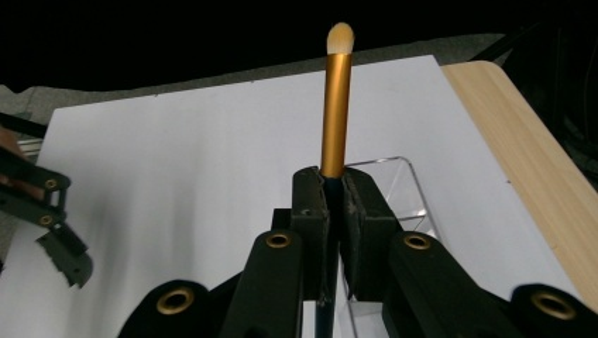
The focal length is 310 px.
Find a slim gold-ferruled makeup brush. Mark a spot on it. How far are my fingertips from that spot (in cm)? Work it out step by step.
Where the fingertips would meet: at (322, 186), depth ≈ 11.2 cm
Slim gold-ferruled makeup brush: at (342, 38), depth ≈ 8.4 cm
Ahead = object depth − fingertip depth = 8.4 − 11.2 = -2.8 cm
Right of the fingertips ≈ 0.3 cm
Down from the fingertips ≈ -4.2 cm
Total distance = √(ahead² + right² + down²) = √((-2.8)² + 0.3² + (-4.2)²) = 5.1 cm
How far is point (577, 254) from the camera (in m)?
0.305
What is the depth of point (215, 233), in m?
0.298
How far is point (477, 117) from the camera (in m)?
0.392
